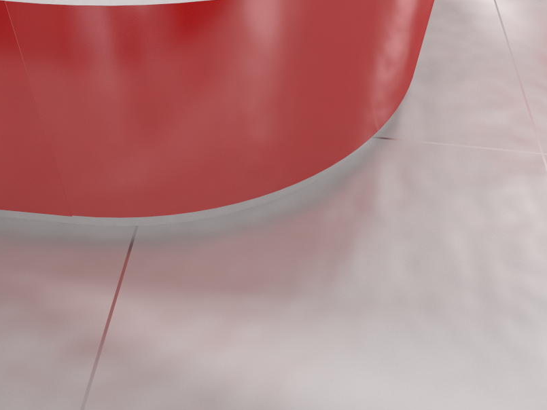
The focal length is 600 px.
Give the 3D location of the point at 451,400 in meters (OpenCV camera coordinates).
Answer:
(0.50, 0.55, 1.71)

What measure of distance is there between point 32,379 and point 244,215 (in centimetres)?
82

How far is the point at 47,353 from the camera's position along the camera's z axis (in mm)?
1739

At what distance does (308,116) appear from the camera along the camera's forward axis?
6.08 ft

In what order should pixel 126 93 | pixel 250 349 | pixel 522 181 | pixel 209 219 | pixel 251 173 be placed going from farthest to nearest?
pixel 522 181
pixel 209 219
pixel 251 173
pixel 250 349
pixel 126 93

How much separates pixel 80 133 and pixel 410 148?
1.27m

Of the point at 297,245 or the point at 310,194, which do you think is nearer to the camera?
the point at 297,245

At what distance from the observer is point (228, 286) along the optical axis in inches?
75.3

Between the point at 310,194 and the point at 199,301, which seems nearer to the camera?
the point at 199,301

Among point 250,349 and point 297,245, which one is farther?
point 297,245

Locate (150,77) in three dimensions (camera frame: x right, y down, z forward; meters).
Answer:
(-0.31, -0.33, 1.53)

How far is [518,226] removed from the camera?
213cm

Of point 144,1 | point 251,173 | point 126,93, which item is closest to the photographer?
point 144,1

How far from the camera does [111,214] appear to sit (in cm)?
193

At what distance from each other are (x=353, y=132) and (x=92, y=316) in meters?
1.04

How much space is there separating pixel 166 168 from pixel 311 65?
0.52 m

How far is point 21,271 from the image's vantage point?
6.26ft

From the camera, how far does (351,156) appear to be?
7.59ft

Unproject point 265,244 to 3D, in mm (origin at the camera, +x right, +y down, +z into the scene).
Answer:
(-27, 132, 2020)

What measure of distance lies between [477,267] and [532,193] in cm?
45

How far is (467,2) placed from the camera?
10.2ft

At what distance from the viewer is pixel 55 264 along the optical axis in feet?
6.34

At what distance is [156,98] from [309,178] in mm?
760
